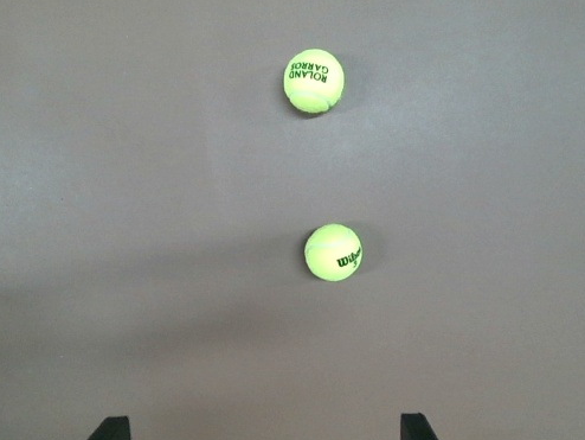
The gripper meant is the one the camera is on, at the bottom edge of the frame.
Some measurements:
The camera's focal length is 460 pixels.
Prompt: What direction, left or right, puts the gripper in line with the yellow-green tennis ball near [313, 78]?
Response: right

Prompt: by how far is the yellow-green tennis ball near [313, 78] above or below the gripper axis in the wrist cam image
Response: up 20.9 cm

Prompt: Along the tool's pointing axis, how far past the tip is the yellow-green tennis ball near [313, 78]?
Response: 35.0 cm

